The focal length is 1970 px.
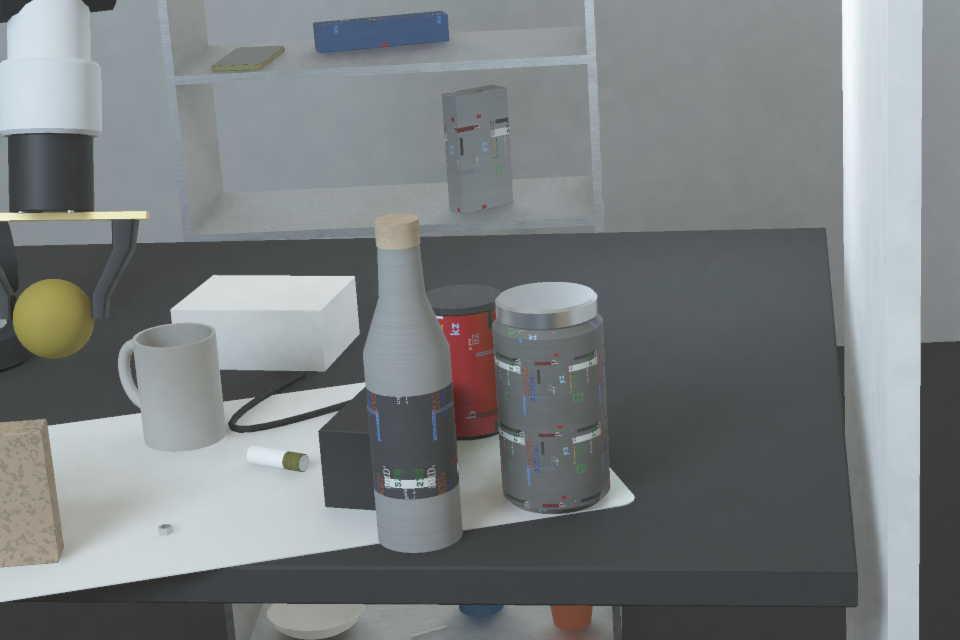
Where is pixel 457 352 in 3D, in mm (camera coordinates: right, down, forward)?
(-18, 25, 1540)

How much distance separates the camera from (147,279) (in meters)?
2.083

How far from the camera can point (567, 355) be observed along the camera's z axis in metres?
1.374

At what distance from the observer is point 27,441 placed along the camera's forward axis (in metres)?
1.357

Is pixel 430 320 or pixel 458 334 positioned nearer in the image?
pixel 430 320

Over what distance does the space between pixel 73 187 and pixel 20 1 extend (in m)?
0.133

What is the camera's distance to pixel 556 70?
4260 millimetres

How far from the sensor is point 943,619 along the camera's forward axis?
3.106 metres

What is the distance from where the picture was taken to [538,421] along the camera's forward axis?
4.554 ft

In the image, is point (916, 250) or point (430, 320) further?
point (430, 320)

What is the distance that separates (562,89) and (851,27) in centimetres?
249.7

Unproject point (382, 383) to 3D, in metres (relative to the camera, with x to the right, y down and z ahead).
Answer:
(-0.066, 0.043, 1.332)

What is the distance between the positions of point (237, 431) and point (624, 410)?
1.042ft

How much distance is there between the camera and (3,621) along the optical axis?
10.864 feet

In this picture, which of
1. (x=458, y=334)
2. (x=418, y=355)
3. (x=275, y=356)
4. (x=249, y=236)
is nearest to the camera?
(x=418, y=355)

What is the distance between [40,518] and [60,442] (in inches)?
9.90

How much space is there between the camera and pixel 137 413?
1679 mm
